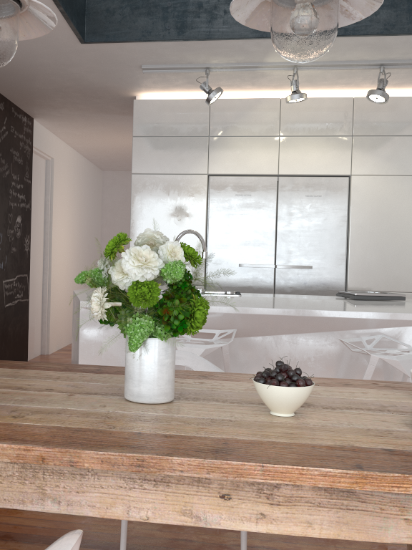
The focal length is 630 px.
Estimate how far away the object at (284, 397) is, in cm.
153.5
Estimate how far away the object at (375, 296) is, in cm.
385.0
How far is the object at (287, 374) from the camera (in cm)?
153.4
